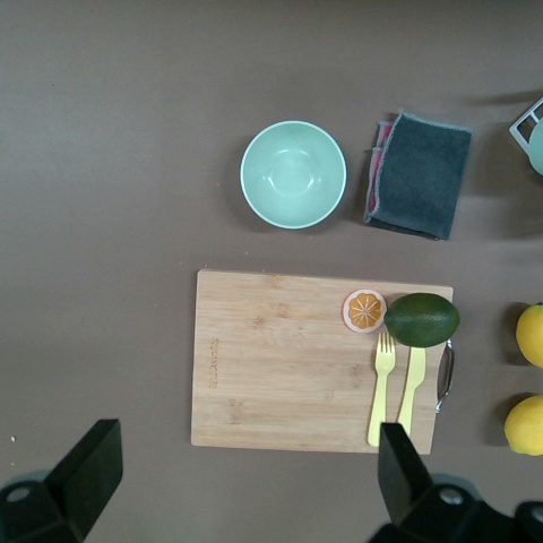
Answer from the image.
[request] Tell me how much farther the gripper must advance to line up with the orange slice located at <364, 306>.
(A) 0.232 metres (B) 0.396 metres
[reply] (B)
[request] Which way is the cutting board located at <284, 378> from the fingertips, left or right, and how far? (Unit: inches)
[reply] 0.6 inches to the right
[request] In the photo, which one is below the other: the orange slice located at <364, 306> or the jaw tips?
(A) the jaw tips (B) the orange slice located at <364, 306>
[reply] (A)
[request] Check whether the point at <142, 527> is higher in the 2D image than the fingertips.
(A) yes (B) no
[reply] (B)
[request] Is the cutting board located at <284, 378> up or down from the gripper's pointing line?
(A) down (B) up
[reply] (A)
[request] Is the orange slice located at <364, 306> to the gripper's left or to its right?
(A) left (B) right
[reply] (B)
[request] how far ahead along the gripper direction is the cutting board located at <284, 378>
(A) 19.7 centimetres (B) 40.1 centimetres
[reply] (B)
